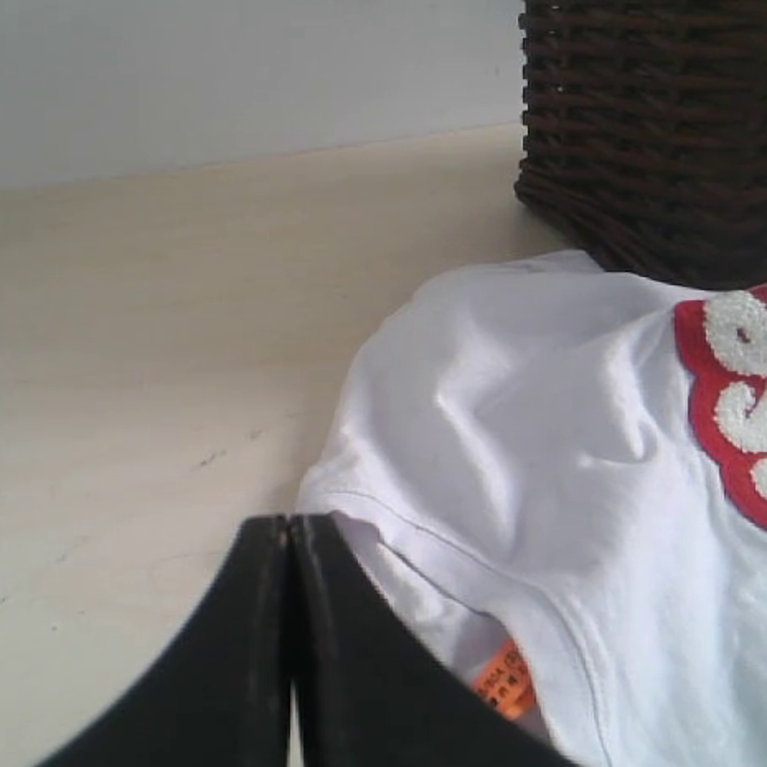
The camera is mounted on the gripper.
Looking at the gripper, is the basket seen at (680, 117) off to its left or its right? Right
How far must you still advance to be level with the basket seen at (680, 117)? 0.302 meters
